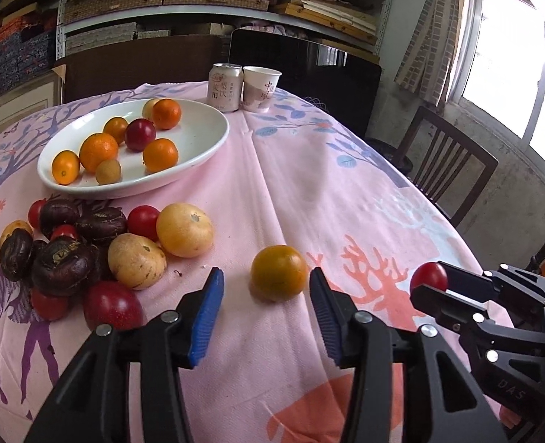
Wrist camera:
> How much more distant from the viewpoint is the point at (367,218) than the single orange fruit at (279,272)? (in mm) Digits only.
96
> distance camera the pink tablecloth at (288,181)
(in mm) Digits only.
252
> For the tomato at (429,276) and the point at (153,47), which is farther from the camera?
point at (153,47)
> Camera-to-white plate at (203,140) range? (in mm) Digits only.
272
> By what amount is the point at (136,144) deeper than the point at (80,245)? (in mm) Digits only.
119
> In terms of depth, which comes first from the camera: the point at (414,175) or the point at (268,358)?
point at (268,358)
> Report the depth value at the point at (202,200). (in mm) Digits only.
209
